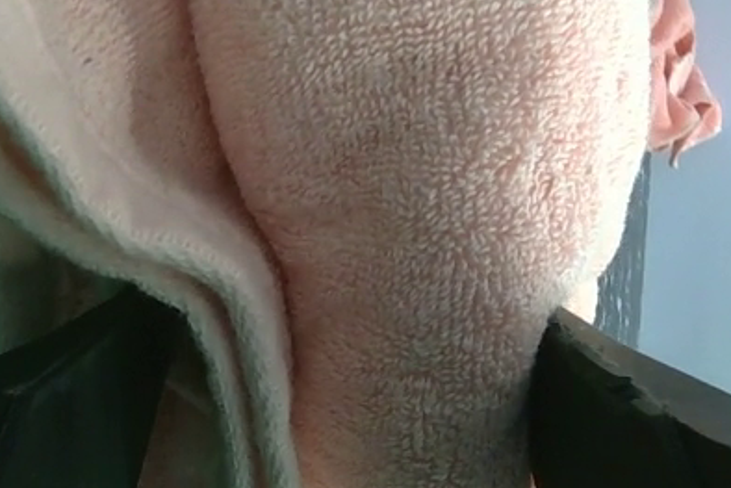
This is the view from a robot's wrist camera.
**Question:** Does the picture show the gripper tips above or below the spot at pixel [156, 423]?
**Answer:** above

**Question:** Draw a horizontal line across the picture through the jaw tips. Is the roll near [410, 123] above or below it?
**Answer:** above

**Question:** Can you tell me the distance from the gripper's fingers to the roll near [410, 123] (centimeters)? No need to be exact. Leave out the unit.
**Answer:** 6

